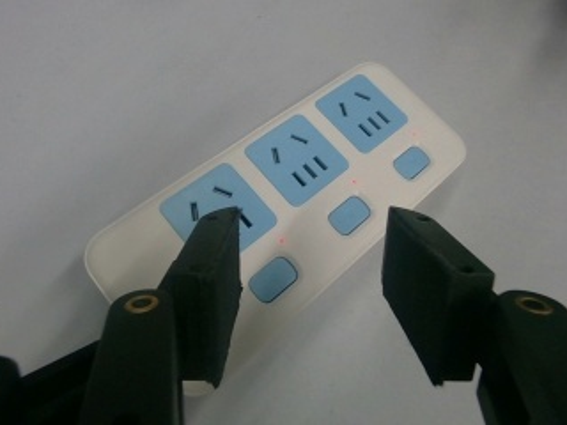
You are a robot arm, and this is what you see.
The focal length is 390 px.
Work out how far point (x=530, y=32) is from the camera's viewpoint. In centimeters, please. 26.9 centimeters.
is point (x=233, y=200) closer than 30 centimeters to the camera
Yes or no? Yes.
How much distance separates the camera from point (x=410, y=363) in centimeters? 17.2 centimeters.
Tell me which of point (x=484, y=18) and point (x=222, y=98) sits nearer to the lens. Point (x=222, y=98).
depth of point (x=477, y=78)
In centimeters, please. 24.4 centimeters.
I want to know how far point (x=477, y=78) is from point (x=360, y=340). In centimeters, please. 18.2 centimeters.
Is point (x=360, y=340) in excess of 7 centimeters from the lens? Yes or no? Yes.
